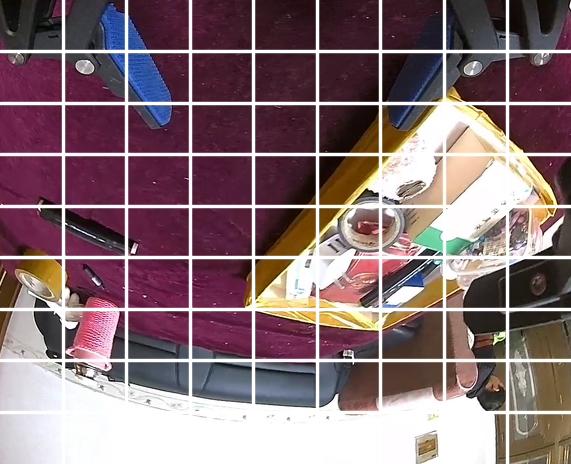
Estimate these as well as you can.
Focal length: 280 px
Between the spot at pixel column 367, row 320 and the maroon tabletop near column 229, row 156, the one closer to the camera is the maroon tabletop near column 229, row 156.
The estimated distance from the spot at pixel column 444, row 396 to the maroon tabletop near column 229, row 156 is 1466 mm.
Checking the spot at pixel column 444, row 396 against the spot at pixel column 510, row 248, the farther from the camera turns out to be the spot at pixel column 444, row 396.
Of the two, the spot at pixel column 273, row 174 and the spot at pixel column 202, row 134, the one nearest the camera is the spot at pixel column 202, row 134.
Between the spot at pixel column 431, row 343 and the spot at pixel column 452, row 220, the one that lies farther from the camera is the spot at pixel column 431, row 343.
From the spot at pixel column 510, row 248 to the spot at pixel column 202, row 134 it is 269 mm.
